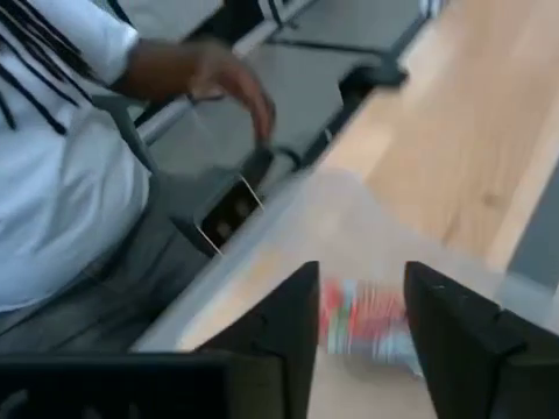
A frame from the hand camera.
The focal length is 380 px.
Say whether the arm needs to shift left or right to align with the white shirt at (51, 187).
left

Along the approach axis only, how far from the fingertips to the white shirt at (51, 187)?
290 mm

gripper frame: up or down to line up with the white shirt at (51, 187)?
down

